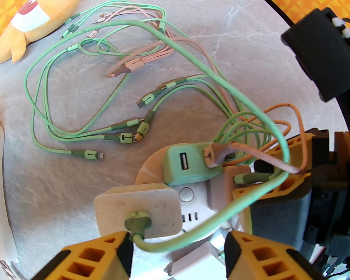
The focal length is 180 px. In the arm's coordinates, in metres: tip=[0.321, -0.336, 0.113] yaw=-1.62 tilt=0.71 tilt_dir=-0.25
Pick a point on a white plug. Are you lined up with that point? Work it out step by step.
White plug: pixel (138, 208)
Spot straight below the gripper: (163, 230)
Offset right in the image ≈ -0.014 m
Offset up in the image ≈ 0.011 m
Image right, in the arm's axes = (cos(yaw), sin(yaw)) = (cos(-1.62), sin(-1.62)) = (-0.049, -0.999)
Image up, in the arm's axes = (-sin(yaw), cos(yaw)) = (0.999, -0.049)
Move = offset right · image right + offset up · image up = -0.014 · (-0.049, -0.999) + 0.011 · (0.999, -0.049) = (0.012, 0.013) m
New position = tip + move = (0.321, -0.336) + (0.012, 0.013) = (0.333, -0.323) m
Length of the move = √(0.012² + 0.013²) = 0.018 m
Lined up (within 0.02 m)? 0.018 < 0.02, so yes
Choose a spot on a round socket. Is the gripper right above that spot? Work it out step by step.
Round socket: pixel (189, 195)
Spot straight below the gripper: (163, 230)
Offset right in the image ≈ 0.036 m
Offset up in the image ≈ 0.016 m
Image right, in the arm's axes = (cos(yaw), sin(yaw)) = (cos(-1.62), sin(-1.62)) = (-0.049, -0.999)
Image up, in the arm's axes = (-sin(yaw), cos(yaw)) = (0.999, -0.049)
Move = offset right · image right + offset up · image up = 0.036 · (-0.049, -0.999) + 0.016 · (0.999, -0.049) = (0.014, -0.037) m
New position = tip + move = (0.321, -0.336) + (0.014, -0.037) = (0.335, -0.373) m
Length of the move = √(0.014² + (-0.037)²) = 0.040 m
Lined up (within 0.02 m)? 0.040 ≥ 0.02, so no
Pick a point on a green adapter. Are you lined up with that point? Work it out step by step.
Green adapter: pixel (189, 164)
Spot straight below the gripper: (163, 230)
Offset right in the image ≈ 0.022 m
Offset up in the image ≈ 0.040 m
Image right, in the arm's axes = (cos(yaw), sin(yaw)) = (cos(-1.62), sin(-1.62)) = (-0.049, -0.999)
Image up, in the arm's axes = (-sin(yaw), cos(yaw)) = (0.999, -0.049)
Move = offset right · image right + offset up · image up = 0.022 · (-0.049, -0.999) + 0.040 · (0.999, -0.049) = (0.039, -0.024) m
New position = tip + move = (0.321, -0.336) + (0.039, -0.024) = (0.360, -0.360) m
Length of the move = √(0.039² + (-0.024)²) = 0.046 m
Lined up (within 0.02 m)? 0.046 ≥ 0.02, so no
